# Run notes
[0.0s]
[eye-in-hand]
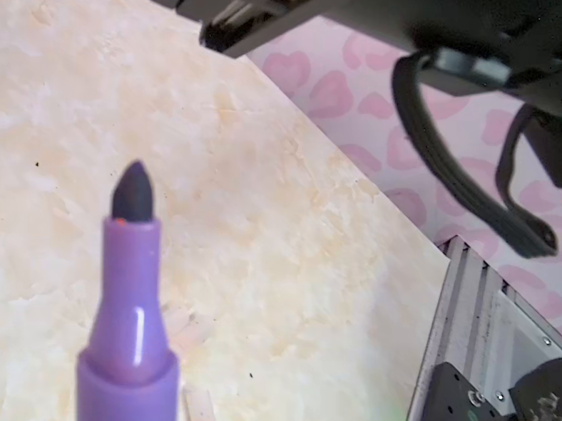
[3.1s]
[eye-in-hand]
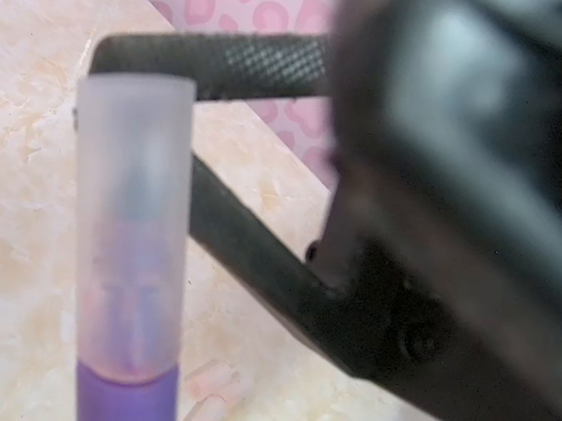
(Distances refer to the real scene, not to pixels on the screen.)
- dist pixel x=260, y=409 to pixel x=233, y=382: 3 cm.
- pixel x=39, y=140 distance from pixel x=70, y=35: 20 cm.
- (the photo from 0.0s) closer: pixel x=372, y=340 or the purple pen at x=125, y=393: The purple pen at x=125, y=393.
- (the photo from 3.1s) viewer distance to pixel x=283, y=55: 9 cm.
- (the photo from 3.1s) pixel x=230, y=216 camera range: 9 cm.
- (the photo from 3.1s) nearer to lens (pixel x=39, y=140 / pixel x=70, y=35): Pixel x=39, y=140.
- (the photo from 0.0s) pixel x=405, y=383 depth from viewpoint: 46 cm.
